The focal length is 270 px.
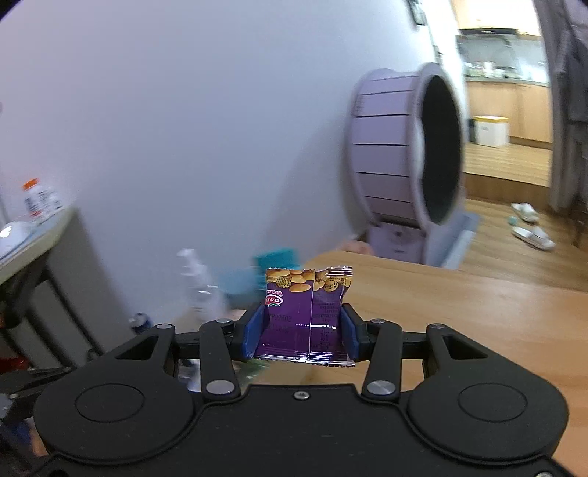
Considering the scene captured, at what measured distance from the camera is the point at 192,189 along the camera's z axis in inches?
29.93

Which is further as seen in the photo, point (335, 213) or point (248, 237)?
point (335, 213)

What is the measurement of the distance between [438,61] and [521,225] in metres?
1.56

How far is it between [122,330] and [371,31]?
1743 mm

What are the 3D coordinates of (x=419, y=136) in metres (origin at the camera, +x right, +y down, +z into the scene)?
(0.700, -0.644, 1.440)

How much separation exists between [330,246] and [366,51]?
40.20 inches

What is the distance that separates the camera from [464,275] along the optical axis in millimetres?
328

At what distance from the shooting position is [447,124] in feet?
4.17

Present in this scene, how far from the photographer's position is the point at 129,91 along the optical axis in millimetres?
547

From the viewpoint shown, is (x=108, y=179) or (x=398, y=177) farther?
(x=398, y=177)

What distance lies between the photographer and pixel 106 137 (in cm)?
54.6

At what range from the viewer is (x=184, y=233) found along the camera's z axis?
77.3 cm

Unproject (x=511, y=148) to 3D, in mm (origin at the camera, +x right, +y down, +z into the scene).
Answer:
(2130, -975, 2053)

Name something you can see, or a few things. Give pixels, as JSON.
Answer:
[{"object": "purple snack packet", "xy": [308, 316]}]

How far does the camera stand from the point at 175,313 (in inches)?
31.42

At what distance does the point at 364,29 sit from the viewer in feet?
3.52

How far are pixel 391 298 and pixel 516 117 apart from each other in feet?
10.36

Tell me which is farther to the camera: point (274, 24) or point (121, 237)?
point (274, 24)
